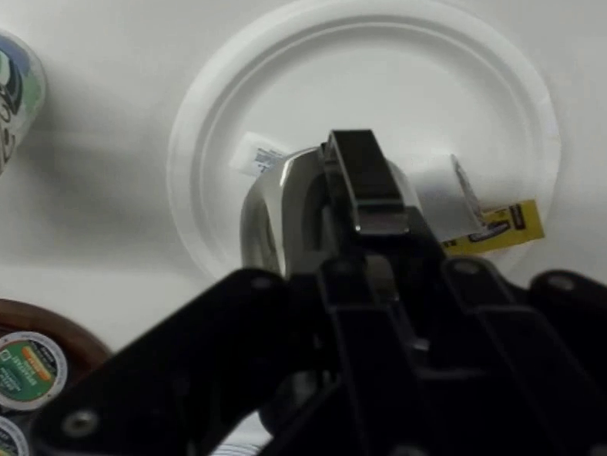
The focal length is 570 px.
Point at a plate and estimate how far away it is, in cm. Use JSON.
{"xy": [367, 57], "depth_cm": 31.4}
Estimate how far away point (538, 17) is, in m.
0.303
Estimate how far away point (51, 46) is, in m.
0.314
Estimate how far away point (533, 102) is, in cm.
31.8
